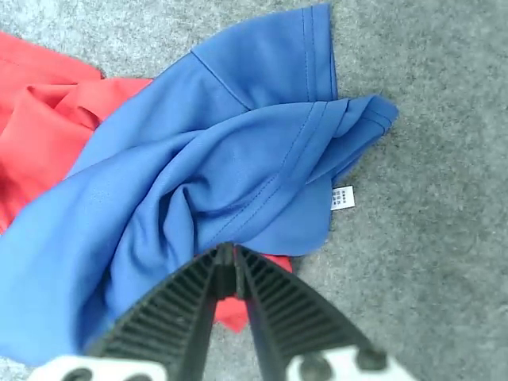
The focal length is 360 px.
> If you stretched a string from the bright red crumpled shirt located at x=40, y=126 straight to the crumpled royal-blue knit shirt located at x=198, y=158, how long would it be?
roughly 10.6 cm
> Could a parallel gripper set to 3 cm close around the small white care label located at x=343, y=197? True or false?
True
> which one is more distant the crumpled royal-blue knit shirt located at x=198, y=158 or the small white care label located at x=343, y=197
The small white care label is farther.
